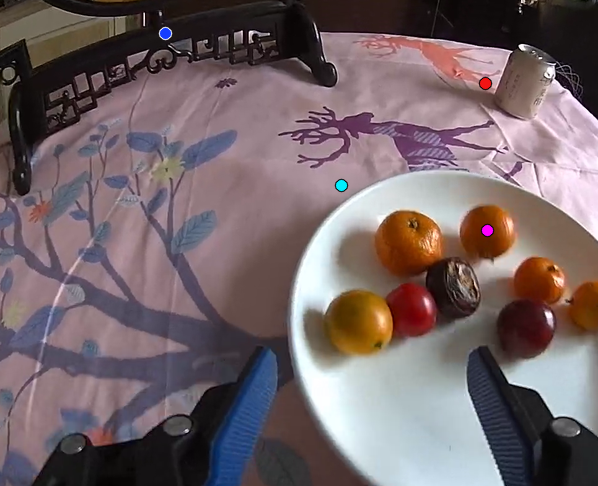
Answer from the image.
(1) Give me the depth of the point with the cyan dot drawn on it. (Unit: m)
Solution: 0.304 m
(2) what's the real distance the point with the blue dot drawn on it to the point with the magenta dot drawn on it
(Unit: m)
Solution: 0.379 m
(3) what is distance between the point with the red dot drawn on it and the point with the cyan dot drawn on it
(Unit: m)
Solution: 0.338 m
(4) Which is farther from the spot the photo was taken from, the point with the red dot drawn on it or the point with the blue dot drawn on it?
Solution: the point with the red dot drawn on it
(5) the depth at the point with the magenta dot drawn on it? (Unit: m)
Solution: 0.236 m
